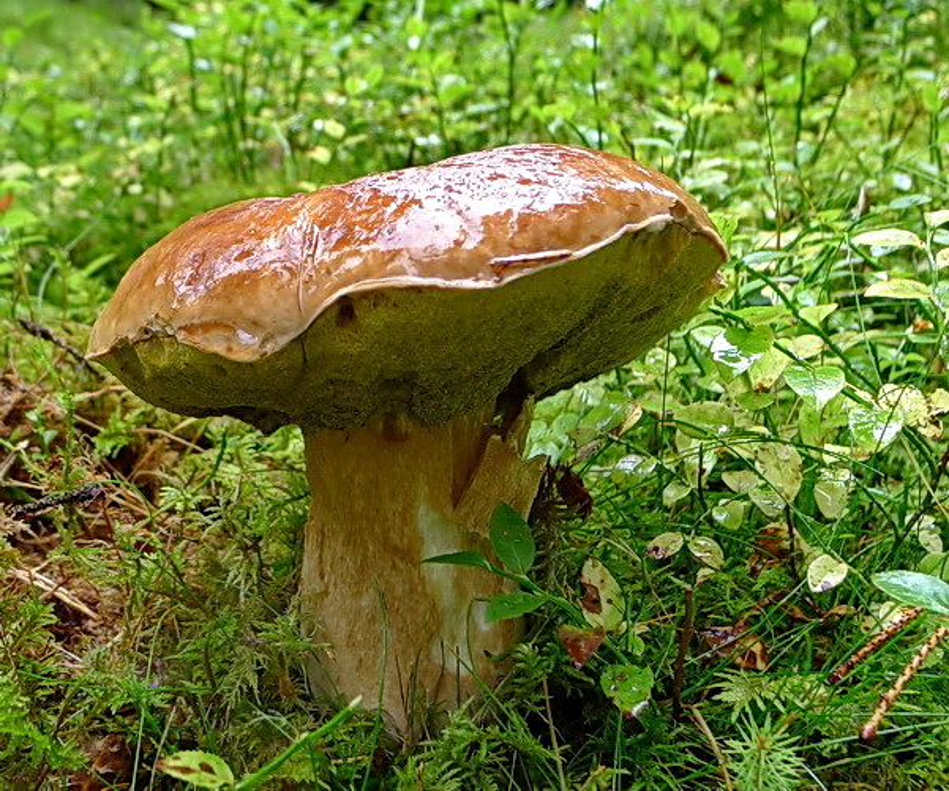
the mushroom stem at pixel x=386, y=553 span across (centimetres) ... 6.5
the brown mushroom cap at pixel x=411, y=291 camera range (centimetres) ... 30.2
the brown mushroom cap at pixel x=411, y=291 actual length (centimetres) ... 16.7
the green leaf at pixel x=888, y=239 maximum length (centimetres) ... 2.2
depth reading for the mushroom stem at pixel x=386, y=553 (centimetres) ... 39.2
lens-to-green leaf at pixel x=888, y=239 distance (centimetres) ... 40.6
